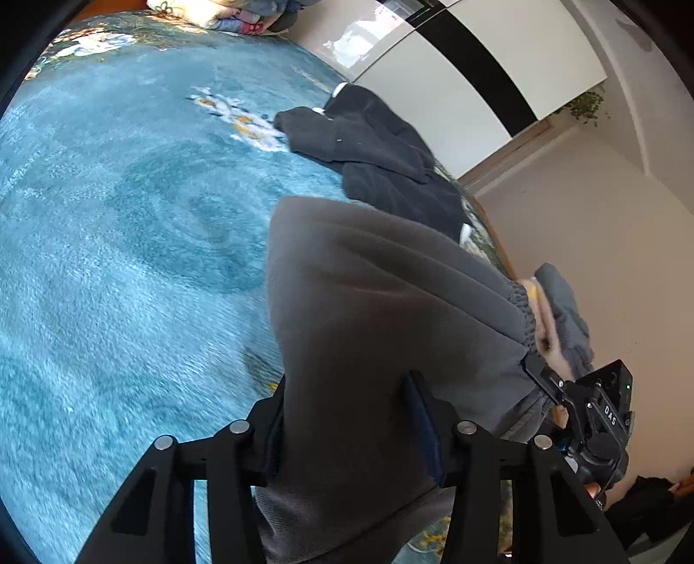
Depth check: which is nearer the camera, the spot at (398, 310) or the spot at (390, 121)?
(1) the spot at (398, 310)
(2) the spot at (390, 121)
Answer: 1
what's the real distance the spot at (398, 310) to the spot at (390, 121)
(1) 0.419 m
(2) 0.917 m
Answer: 1
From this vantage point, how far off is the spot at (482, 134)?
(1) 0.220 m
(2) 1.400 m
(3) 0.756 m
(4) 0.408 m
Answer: 2
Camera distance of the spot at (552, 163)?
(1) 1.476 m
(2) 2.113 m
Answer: 2
